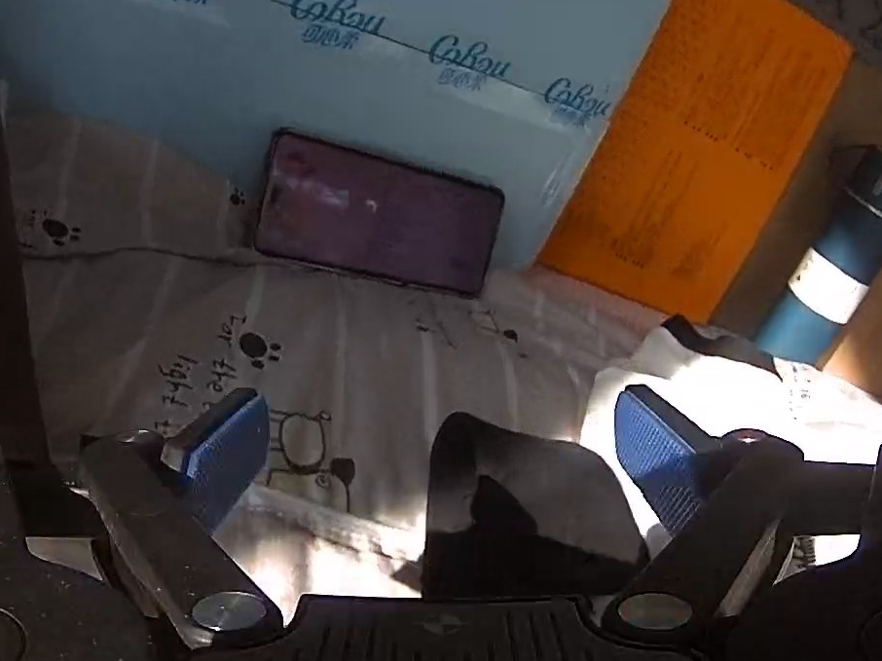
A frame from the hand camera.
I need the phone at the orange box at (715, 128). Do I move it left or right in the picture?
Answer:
right
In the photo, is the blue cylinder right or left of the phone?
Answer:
right
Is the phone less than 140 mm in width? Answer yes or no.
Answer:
yes
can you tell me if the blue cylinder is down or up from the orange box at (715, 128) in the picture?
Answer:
down
